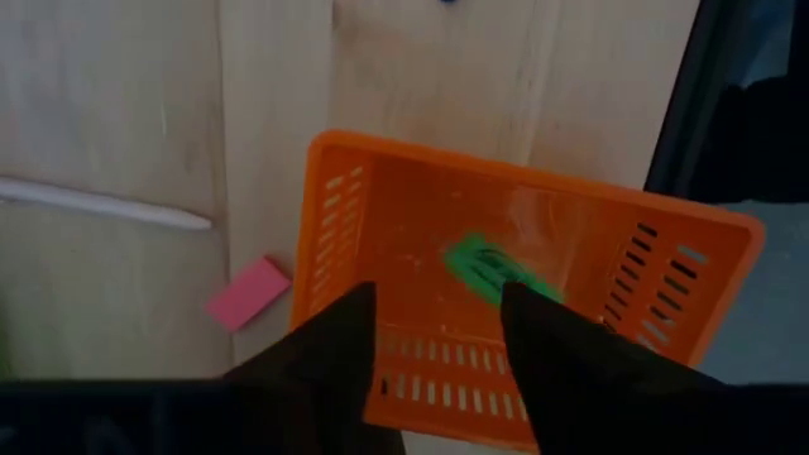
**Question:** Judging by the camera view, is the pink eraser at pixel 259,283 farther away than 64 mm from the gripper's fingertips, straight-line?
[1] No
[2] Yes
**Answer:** 2

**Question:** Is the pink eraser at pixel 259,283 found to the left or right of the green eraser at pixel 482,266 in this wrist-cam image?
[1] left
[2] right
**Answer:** 1

